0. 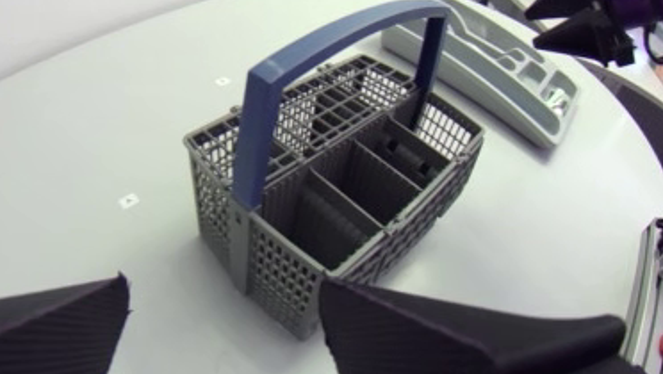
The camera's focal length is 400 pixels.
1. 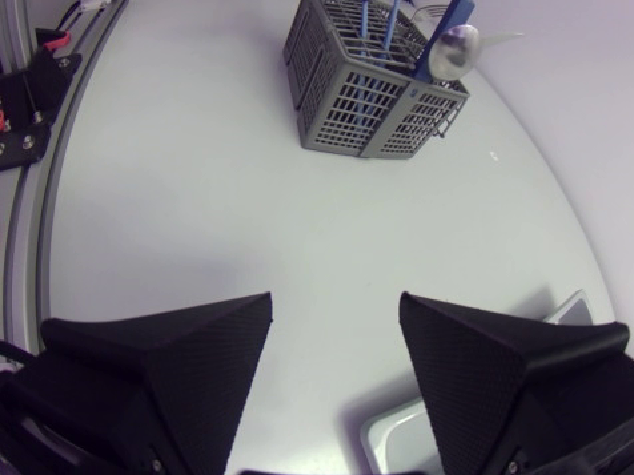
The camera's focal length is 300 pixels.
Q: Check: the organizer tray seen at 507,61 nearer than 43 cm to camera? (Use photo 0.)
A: No.
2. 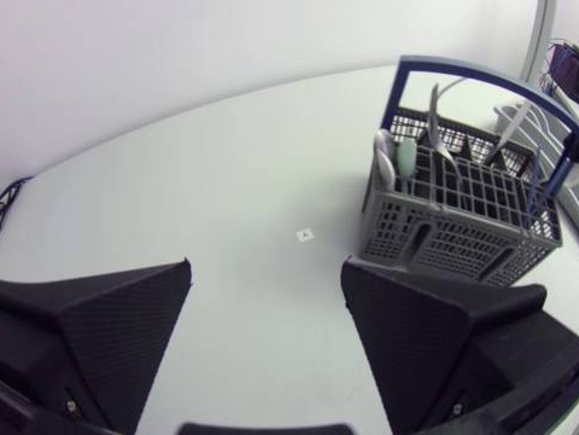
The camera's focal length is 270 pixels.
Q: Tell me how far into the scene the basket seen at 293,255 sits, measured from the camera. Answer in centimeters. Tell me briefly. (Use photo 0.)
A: Somewhere near 24.1 cm.
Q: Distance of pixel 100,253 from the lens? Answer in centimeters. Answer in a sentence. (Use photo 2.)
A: That's 31.9 cm.
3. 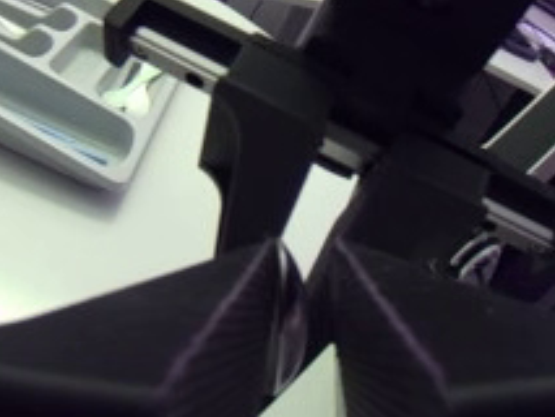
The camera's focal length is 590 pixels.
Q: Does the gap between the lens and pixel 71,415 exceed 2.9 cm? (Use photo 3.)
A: Yes.
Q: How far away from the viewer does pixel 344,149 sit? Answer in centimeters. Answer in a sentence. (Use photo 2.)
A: The camera is 42.2 cm from pixel 344,149.
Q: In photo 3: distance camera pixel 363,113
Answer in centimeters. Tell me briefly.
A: Around 15.9 cm.
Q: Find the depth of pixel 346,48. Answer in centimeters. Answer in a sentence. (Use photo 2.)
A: The depth is 56.8 cm.
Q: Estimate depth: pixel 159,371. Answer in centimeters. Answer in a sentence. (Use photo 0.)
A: It's about 26.7 cm away.
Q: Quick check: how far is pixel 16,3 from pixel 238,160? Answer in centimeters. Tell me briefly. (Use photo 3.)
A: Best guess: 56.8 cm.
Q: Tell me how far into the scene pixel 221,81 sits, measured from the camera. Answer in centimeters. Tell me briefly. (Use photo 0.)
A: Depth: 52.9 cm.
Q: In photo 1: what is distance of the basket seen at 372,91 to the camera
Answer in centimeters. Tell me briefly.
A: 23.7 cm from the camera.
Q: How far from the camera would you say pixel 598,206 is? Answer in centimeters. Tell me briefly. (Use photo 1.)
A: Depth: 46.2 cm.
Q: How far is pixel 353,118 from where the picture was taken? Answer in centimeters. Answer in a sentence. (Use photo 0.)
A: The camera is 32.7 cm from pixel 353,118.
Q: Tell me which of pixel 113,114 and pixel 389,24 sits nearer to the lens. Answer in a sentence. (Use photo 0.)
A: That would be pixel 389,24.
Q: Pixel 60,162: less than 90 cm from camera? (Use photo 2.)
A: Yes.
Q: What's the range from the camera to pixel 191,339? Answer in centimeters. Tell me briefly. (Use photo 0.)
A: Somewhere near 29.1 cm.
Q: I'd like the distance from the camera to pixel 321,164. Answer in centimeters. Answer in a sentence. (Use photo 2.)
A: It's about 40.3 cm away.
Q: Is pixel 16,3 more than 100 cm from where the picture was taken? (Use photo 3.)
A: No.
